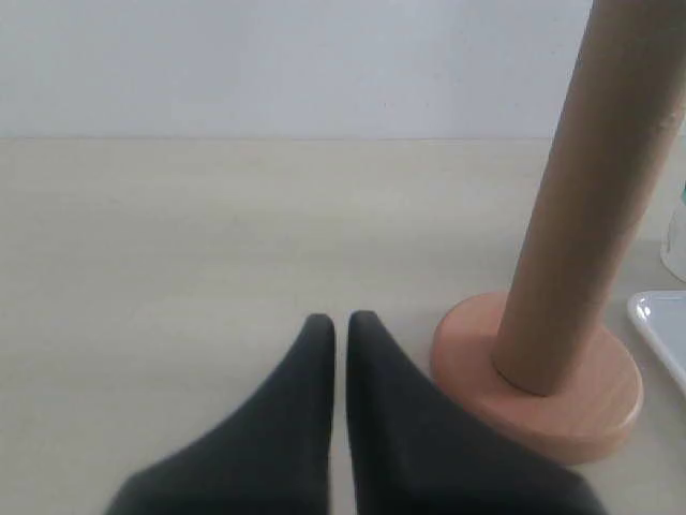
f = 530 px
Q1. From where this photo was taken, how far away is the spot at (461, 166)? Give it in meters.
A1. about 0.624 m

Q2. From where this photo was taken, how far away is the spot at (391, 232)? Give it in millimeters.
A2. about 503 mm

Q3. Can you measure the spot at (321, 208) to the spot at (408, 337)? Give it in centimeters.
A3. about 19.9 cm

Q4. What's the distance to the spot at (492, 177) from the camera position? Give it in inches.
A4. about 23.6 in

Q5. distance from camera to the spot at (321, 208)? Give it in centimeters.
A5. about 53.8 cm

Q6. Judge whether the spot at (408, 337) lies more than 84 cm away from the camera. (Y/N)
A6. N

